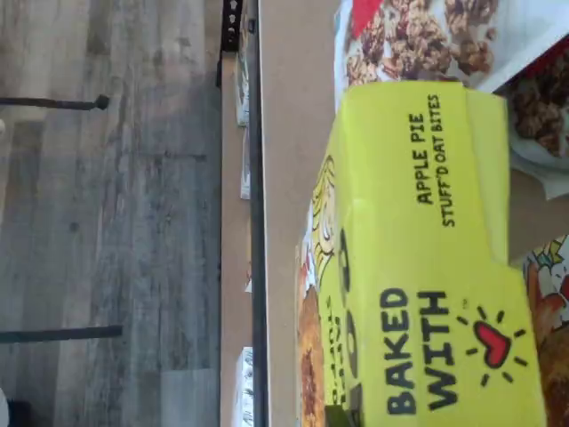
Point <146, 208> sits one hundred five centimetres from the camera.
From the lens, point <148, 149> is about one hundred ten centimetres away.
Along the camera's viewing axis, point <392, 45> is twenty-six centimetres out.
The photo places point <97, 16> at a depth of one hundred twenty centimetres.
